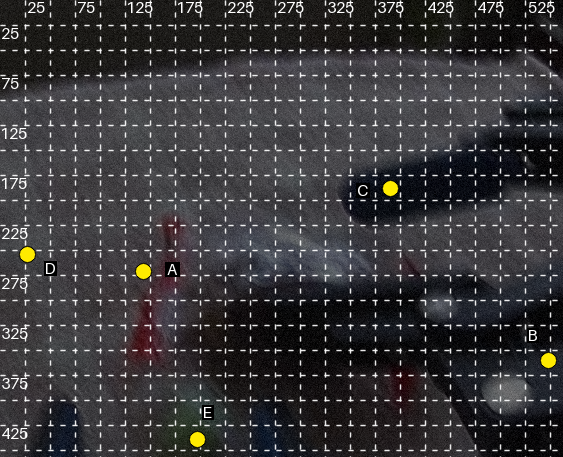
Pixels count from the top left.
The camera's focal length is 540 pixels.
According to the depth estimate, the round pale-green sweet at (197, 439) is 4.7 inches from the camera.
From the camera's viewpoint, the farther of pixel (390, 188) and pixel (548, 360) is pixel (390, 188).
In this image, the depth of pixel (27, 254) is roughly 5.8 inches.
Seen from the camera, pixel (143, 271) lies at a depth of 6.2 inches.
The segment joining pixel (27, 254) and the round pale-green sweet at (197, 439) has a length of 3.0 inches.
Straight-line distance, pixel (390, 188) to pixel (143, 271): 3.2 inches.
